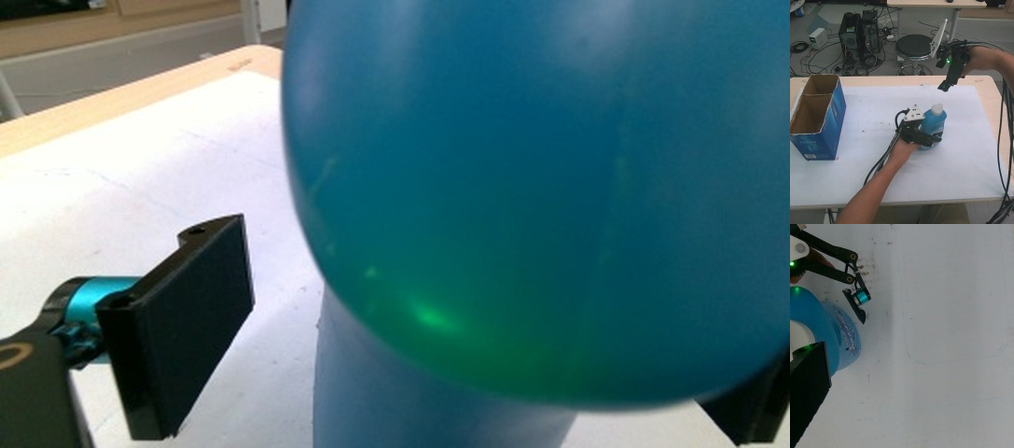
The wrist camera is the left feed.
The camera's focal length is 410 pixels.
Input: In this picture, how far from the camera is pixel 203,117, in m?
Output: 0.33 meters
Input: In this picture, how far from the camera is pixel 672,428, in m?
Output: 0.18 meters
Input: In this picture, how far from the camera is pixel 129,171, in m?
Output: 0.26 meters
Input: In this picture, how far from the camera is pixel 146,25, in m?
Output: 1.63 meters
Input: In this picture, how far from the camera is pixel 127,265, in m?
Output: 0.21 meters
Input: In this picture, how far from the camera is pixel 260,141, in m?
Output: 0.32 meters
